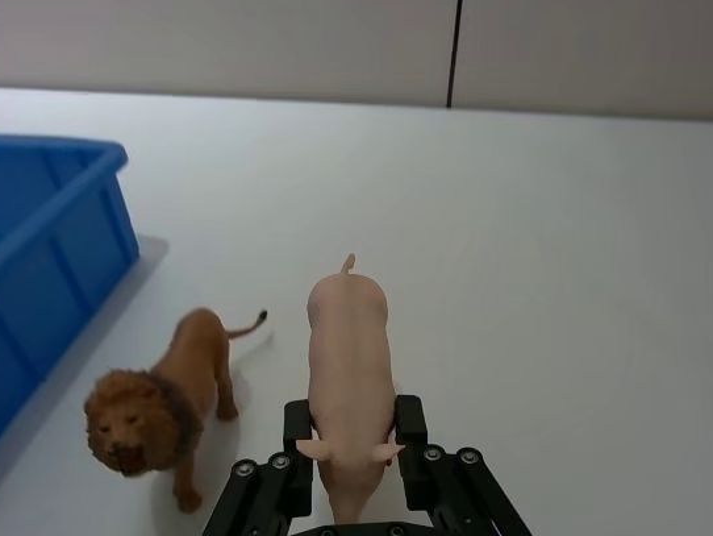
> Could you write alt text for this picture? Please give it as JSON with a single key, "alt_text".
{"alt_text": "A black gripper around a pink toy pig on a white surface, with a toy lion and a blue plastic bin to the left."}
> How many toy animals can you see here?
There are two toy animals.
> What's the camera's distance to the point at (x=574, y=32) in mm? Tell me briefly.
447 millimeters, roughly.
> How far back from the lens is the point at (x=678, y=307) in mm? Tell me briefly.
Somewhere near 290 millimeters.
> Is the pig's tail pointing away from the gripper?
Yes, it points away.
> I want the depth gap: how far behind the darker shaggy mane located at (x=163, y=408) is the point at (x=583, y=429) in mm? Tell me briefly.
Depth difference is 68 millimeters.
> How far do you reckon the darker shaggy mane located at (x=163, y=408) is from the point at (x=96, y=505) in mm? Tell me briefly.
Somewhere around 75 millimeters.
